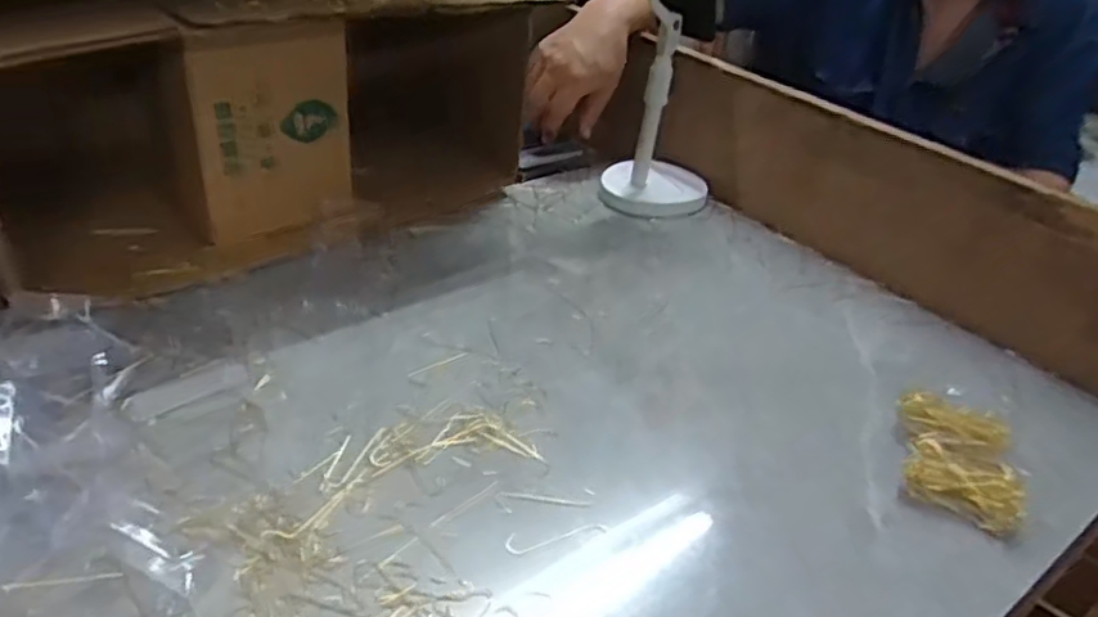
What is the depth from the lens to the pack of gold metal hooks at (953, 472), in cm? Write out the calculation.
Edges: (902, 394), (1013, 534)
Physical size across the line of sight ≈ 12.2 cm
Size in the image = √((1013 - 902)² + (534 - 394)²) = 179 px
Focal length ≈ 800 px
Depth = focal length × physical size / size in the image = 800 × 12.2 / 179 = 54.5 cm
